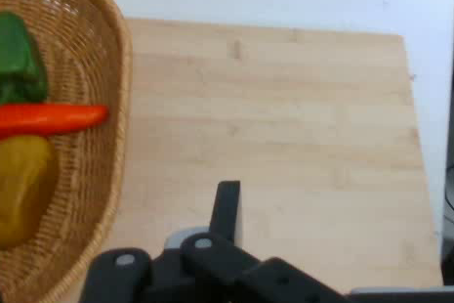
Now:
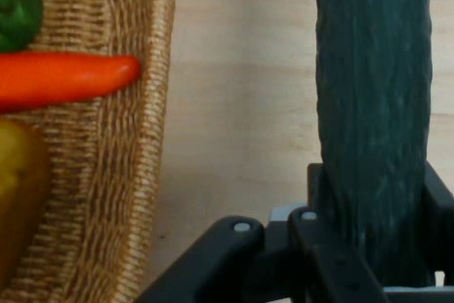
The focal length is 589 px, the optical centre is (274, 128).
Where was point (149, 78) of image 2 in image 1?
[121, 110]
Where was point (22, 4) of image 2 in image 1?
[42, 80]
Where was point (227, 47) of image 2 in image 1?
[157, 106]
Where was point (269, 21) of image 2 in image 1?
[183, 93]
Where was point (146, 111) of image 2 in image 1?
[119, 126]
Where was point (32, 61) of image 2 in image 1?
[46, 110]
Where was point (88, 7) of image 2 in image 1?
[74, 84]
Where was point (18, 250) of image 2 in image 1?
[38, 213]
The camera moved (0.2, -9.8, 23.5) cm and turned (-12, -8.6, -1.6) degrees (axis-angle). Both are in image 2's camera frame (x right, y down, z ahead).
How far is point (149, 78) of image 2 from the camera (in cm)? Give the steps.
In image 1: (121, 110)
Lens distortion: small
With the camera's turn undone = (121, 110) rotated by (12, 8.6, 1.6) degrees = (212, -17)
Parallax in y = -17 − 78 = -95 px
Pixels from centre = -17 − 128 = -145 px
Depth = (focal length × move down − pixels from centre × move ahead) ÷ parallax = (589 × (-9.8) − (-145) × 23.5) ÷ (-95) = (-5772.2 − (-3407.5)) ÷ (-95) = -2364.7 ÷ (-95) = 24.9 cm
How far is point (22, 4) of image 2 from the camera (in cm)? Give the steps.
In image 1: (42, 80)
Lens distortion: small
With the camera's turn undone = (42, 80) rotated by (12, 8.6, 1.6) degrees = (135, -48)
Parallax in x = 135 − 22 = 113 px
Pixels from centre = 135 − 274 = -139 px
Depth = (focal length × move right − pixels from centre × move ahead) ÷ parallax = (589 × 0.2 − (-139) × 23.5) ÷ 113 = (117.8 − (-3266.5)) ÷ 113 = 3384.3 ÷ 113 = 29.9 cm
